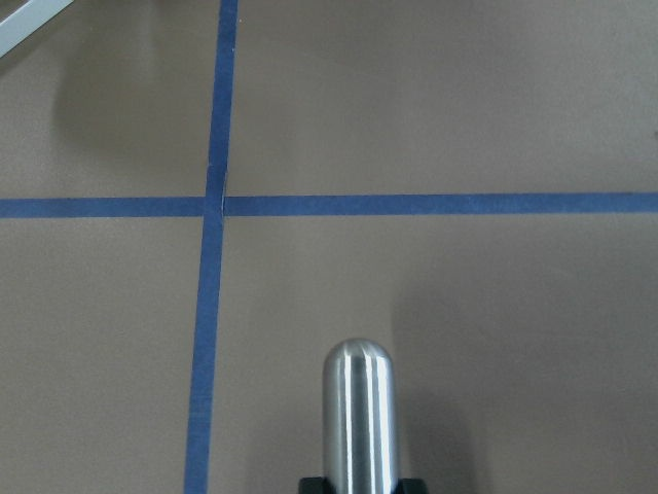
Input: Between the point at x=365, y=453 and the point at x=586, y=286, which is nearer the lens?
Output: the point at x=365, y=453
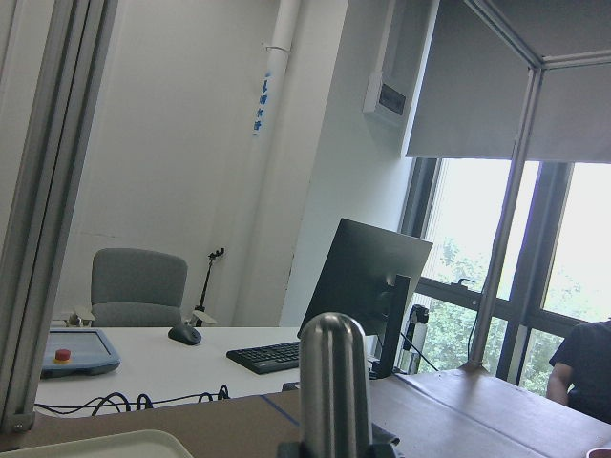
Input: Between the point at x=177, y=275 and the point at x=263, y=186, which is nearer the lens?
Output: the point at x=177, y=275
